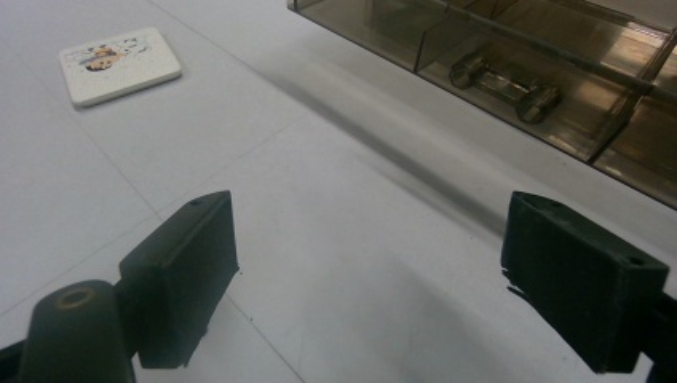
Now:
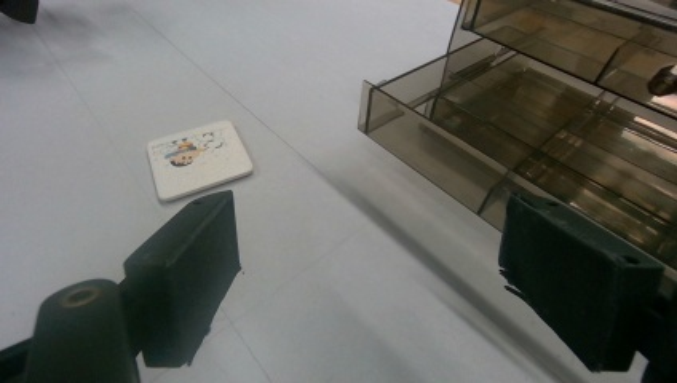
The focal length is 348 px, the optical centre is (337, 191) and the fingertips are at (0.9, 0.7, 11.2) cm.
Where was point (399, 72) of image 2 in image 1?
out of view
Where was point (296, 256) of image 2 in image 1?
[229, 147]
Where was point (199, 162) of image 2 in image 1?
[120, 66]
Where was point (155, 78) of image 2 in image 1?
out of view
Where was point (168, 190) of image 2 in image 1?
[84, 94]
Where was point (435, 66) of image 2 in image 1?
out of view
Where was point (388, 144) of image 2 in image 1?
[326, 21]
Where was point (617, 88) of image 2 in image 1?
out of view
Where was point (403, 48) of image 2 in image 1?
out of view
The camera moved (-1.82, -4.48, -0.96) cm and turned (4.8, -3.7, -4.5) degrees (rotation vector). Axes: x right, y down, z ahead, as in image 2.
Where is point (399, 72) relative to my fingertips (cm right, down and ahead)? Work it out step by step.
Same point in image 1: out of view, so can't triangulate
Estimated depth ≈ 30.4 cm
Right of the camera = (x − centre x) × depth / focal length = (399 − 337) × 30.4 / 348 = 5.4 cm
Down from the camera = (y − centre y) × depth / focal length = (72 − 191) × 30.4 / 348 = -10.4 cm
Offset = (right, down, depth) − fingertips = (5.4, -10.4, 30.4) − (0.9, 0.7, 11.2) = (4.5, -11.1, 19.2) cm
Between the fingers? no
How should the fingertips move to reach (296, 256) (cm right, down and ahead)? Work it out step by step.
Same point in image 1: (229, 147)
Lens distortion: small
Without the rotation = (229, 147) rotated by (-4.8, 3.7, 4.5) degrees = (256, 170)
Parallax in y = 170 − 256 = -86 px
Pixels from centre = 170 − 191 = -21 px
Depth = (focal length × move down − pixels from centre × move ahead) / parallax = (348 × (-4.48) − (-21) × (-0.96)) / (-86) = (-1559.04 − 20.16) / (-86) = -1579.2 / (-86) = 18.4 cm
Right of the camera = (x − centre x) × depth / focal length = (296 − 337) × 18.4 / 348 = -2.2 cm
Down from the camera = (y − centre y) × depth / focal length = (256 − 191) × 18.4 / 348 = 3.4 cm
Offset = (right, down, depth) − fingertips = (-2.2, 3.4, 18.4) − (0.9, 0.7, 11.2) = (-3.1, 2.7, 7.2) cm
Between the fingers? no
